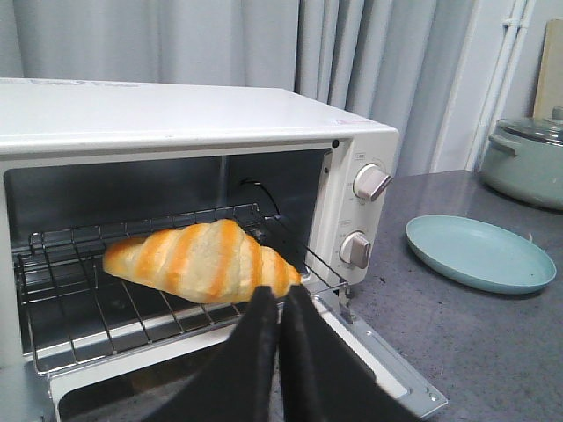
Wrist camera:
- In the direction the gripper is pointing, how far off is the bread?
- 18.8 cm
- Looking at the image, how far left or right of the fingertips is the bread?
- left 5.4 cm
